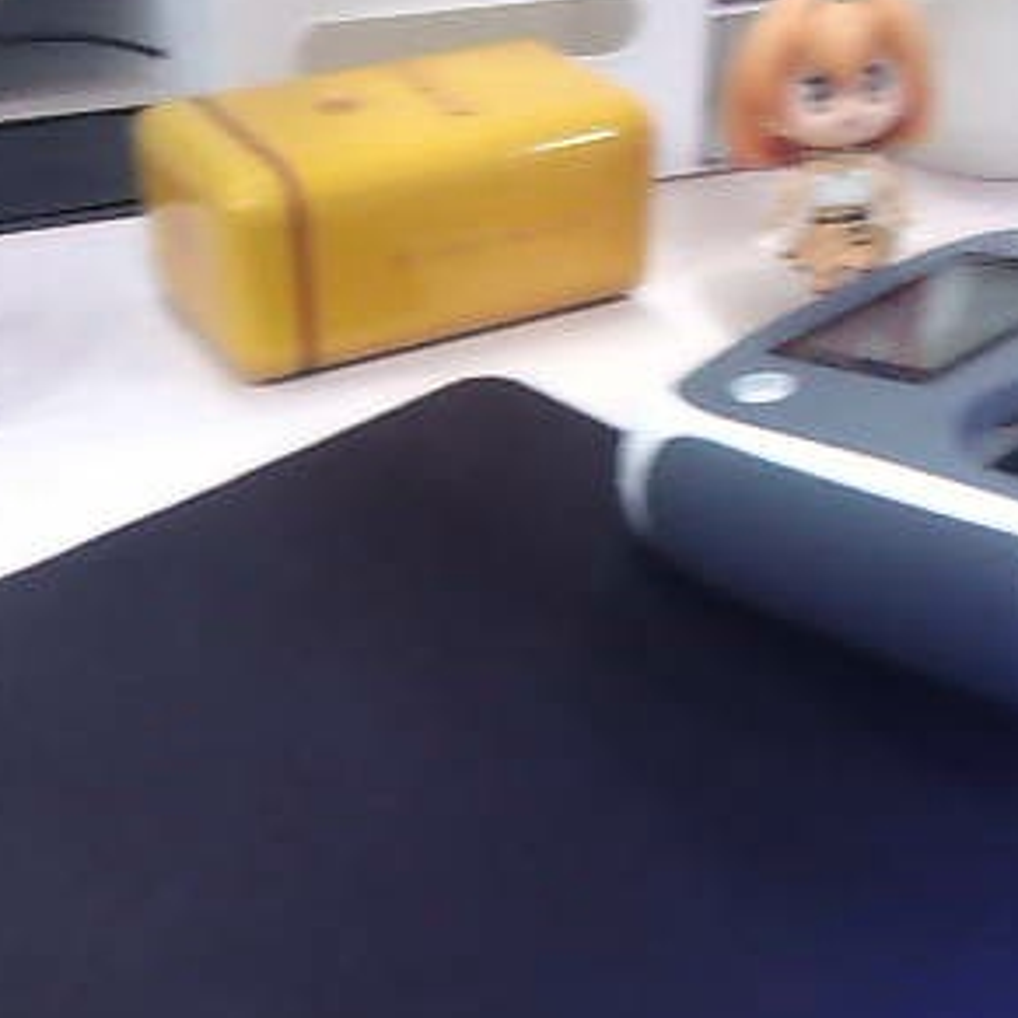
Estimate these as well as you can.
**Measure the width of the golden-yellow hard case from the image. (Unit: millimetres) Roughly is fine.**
90 mm

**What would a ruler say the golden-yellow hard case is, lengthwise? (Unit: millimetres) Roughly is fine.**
154 mm

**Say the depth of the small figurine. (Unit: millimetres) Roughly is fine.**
429 mm

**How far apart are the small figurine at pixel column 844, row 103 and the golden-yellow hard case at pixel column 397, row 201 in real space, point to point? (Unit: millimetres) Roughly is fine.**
124 mm

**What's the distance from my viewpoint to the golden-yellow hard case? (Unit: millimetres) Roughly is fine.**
441 mm

